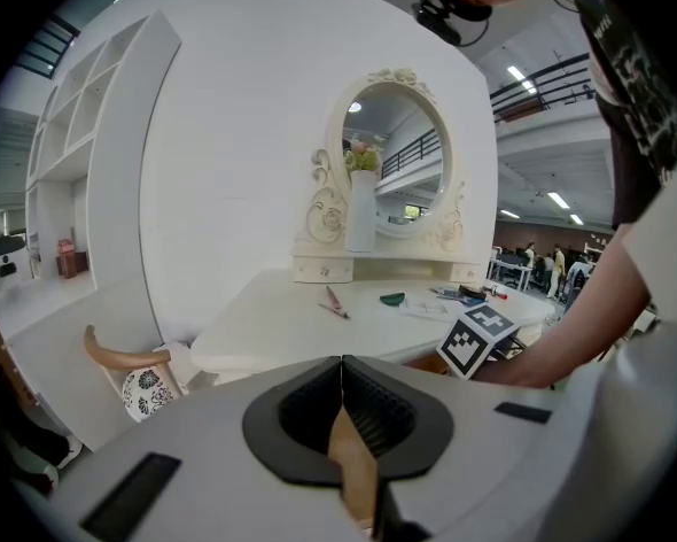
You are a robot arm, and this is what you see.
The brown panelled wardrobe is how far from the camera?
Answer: not visible
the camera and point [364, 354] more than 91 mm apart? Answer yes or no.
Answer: yes
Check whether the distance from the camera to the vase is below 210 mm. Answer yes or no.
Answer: no
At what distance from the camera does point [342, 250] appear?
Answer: 514 mm
